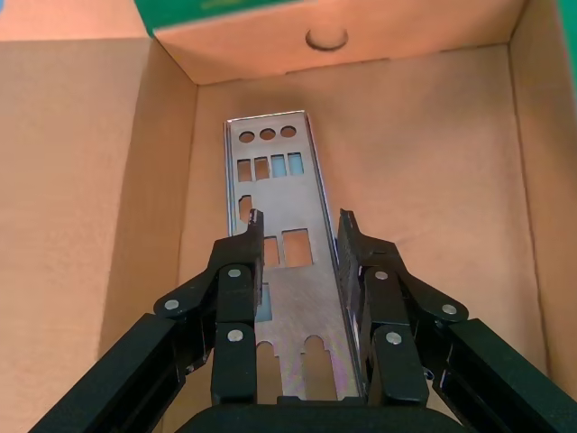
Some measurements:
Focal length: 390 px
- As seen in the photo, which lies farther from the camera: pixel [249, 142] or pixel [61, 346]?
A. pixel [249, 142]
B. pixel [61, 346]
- A. pixel [249, 142]
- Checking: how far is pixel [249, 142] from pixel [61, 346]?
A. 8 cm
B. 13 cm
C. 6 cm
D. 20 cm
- B. 13 cm
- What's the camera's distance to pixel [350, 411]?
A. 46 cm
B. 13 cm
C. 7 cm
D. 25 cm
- C. 7 cm
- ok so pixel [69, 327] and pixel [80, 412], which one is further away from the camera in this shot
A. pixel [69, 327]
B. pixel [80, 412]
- A. pixel [69, 327]
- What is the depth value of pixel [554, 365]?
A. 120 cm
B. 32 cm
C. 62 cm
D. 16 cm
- D. 16 cm
